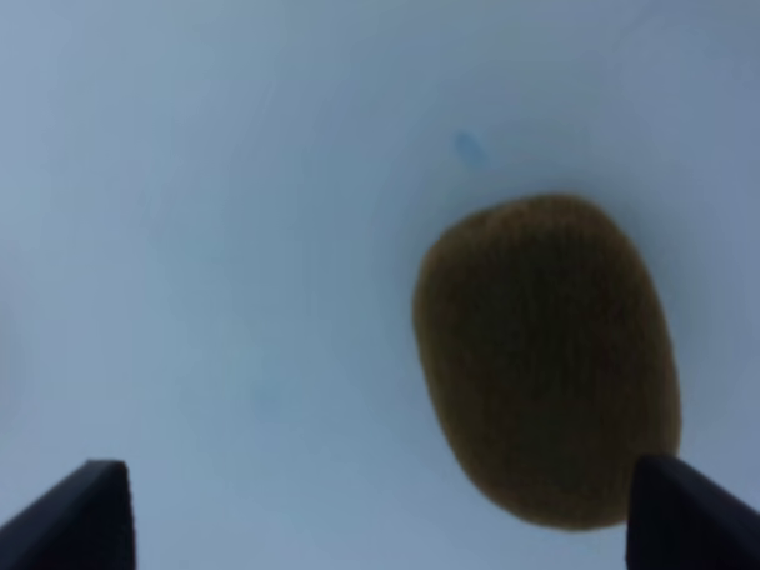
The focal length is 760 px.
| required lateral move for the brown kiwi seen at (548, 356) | right |
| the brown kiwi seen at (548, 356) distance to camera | 20 cm |
